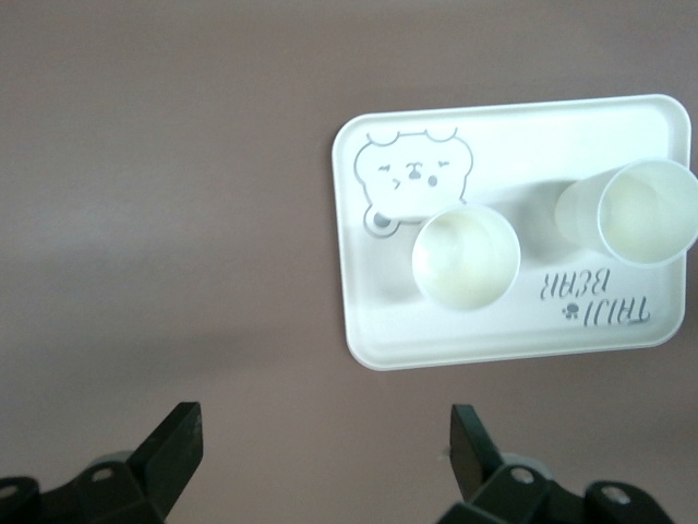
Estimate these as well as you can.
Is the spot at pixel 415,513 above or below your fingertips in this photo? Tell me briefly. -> The spot at pixel 415,513 appears below the fingertips in the photo.
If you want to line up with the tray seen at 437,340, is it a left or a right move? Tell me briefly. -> Right, I think.
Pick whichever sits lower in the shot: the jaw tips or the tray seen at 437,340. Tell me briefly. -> The jaw tips are lower in the shot.
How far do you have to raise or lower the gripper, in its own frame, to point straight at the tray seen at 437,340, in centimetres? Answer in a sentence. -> Move 2.4 centimeters down.
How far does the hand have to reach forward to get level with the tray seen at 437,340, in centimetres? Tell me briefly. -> 22.2 centimeters in the pointing direction.
